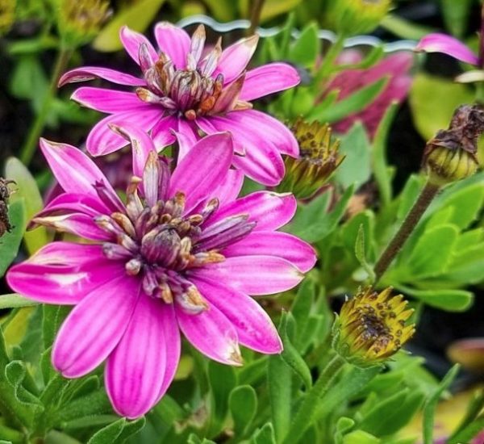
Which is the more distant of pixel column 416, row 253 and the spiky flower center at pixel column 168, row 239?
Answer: Pixel column 416, row 253
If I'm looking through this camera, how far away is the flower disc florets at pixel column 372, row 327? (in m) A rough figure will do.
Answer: Roughly 0.25m
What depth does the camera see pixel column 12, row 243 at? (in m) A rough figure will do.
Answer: Roughly 0.27m
